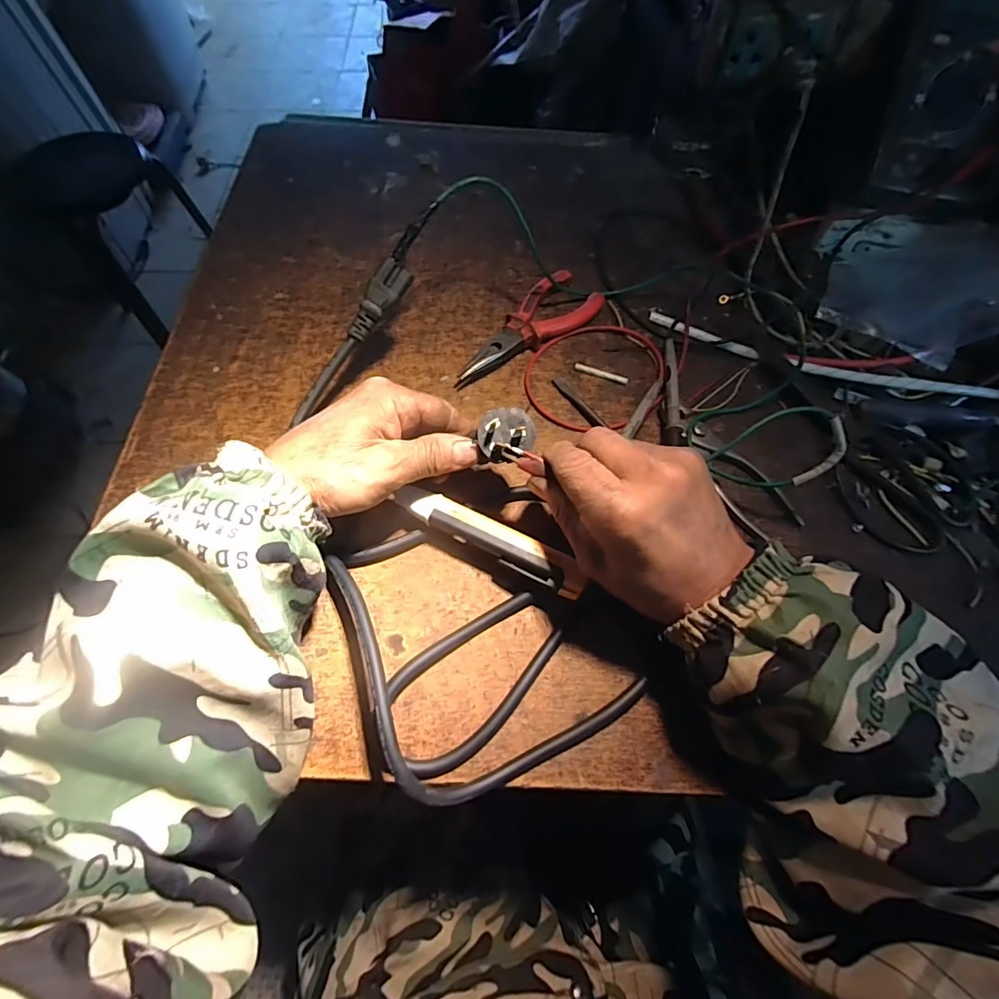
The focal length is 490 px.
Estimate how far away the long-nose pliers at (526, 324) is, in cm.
40.0
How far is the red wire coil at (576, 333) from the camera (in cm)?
39.1
